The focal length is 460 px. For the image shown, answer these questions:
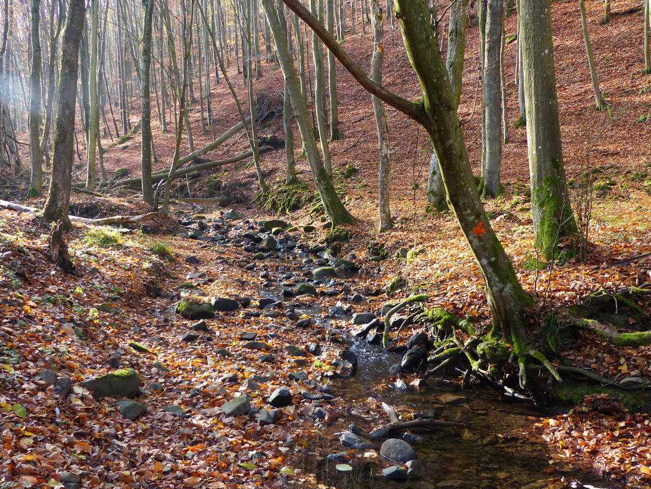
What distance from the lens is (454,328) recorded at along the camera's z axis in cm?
696

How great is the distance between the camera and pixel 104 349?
20.0 ft

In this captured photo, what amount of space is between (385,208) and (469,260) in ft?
13.3

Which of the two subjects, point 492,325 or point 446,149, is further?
point 492,325

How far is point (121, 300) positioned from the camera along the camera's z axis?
8249 millimetres

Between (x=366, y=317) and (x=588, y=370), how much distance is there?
4074 millimetres

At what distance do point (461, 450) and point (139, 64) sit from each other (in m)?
37.7

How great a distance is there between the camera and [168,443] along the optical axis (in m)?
4.42

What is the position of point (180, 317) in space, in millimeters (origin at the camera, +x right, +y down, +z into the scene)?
(-2683, 1341, 8476)

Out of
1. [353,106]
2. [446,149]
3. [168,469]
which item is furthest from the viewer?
[353,106]

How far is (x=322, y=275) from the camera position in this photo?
11.7 m

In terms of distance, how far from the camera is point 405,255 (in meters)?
10.9

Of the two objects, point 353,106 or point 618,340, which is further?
point 353,106

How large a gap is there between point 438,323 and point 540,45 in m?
4.59

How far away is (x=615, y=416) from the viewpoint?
495 cm

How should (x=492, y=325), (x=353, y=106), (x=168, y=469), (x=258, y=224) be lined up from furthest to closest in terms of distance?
(x=353, y=106) > (x=258, y=224) > (x=492, y=325) > (x=168, y=469)

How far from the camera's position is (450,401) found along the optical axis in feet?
19.8

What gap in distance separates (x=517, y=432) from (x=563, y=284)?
227 centimetres

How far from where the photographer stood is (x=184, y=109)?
15.3 meters

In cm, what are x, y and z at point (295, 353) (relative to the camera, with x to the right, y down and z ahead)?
(-49, 175, 739)

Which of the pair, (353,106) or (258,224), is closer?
(258,224)

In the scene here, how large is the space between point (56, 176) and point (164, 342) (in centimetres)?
474

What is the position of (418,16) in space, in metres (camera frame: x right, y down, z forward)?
(0.95, -2.33, 4.70)
